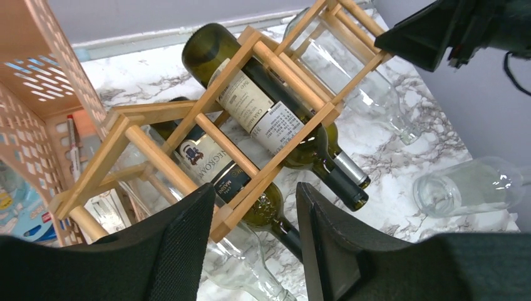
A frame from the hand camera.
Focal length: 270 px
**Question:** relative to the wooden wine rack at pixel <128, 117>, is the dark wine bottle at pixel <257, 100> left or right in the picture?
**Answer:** right

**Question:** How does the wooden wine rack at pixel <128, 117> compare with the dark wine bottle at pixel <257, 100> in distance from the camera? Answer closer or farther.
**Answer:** closer

